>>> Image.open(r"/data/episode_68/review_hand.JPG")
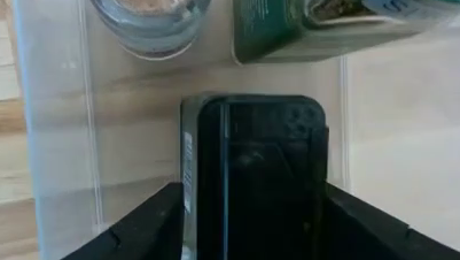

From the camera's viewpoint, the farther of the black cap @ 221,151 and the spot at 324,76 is the spot at 324,76.
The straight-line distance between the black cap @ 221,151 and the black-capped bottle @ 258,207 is 16mm.
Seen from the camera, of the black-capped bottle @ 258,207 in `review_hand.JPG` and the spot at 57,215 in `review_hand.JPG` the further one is the spot at 57,215 in `review_hand.JPG`.
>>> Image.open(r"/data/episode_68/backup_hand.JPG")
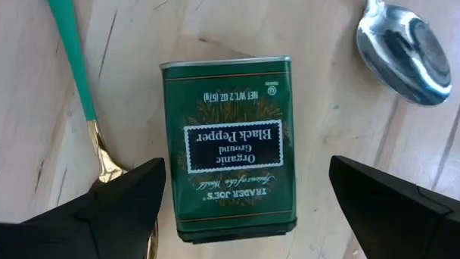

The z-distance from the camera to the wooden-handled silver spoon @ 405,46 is 126mm.
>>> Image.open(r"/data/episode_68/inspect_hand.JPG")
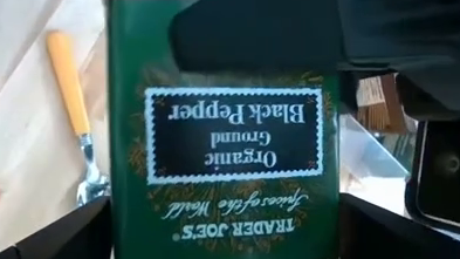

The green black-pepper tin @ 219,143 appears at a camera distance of 87mm.
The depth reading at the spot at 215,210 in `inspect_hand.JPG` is 87mm.
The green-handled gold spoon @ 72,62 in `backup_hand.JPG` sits 126mm from the camera.
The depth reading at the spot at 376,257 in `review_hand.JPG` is 70mm.
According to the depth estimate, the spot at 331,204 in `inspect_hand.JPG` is 95mm from the camera.
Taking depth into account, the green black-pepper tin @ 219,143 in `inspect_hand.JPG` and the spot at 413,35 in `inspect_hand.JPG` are 47mm apart.
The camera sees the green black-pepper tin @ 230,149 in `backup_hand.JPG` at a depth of 109mm.
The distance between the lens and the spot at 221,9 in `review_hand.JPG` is 168mm.
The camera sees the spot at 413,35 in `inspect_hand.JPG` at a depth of 85mm.
